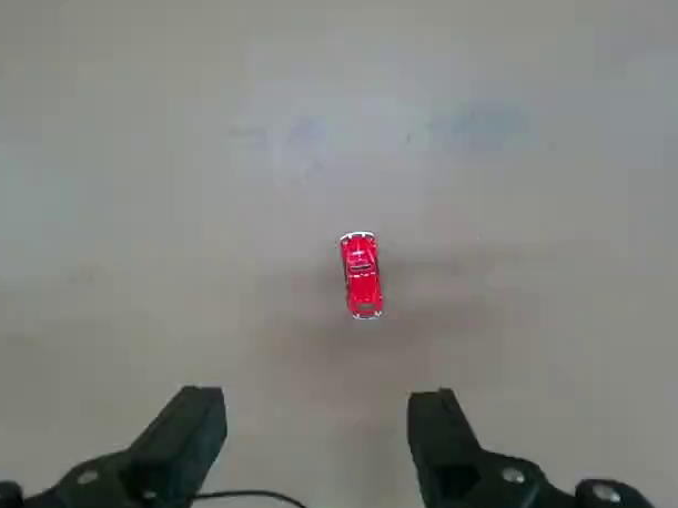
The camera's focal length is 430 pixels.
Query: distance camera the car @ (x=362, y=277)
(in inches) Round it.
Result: 21
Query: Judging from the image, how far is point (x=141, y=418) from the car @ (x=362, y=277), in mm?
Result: 379
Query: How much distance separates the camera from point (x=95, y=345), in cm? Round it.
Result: 59
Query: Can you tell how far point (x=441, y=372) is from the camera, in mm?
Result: 584
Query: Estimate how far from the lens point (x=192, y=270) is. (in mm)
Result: 575
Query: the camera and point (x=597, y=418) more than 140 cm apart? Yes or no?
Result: no
